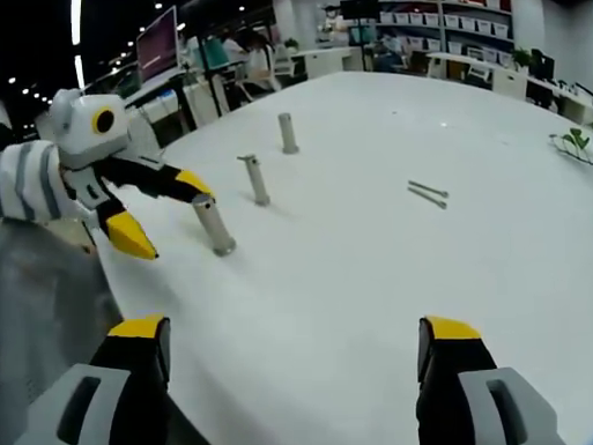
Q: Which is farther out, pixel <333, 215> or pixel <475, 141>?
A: pixel <475, 141>
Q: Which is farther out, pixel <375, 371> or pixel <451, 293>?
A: pixel <451, 293>
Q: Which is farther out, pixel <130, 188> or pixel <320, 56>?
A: pixel <320, 56>
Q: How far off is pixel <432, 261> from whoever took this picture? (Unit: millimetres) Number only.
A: 190
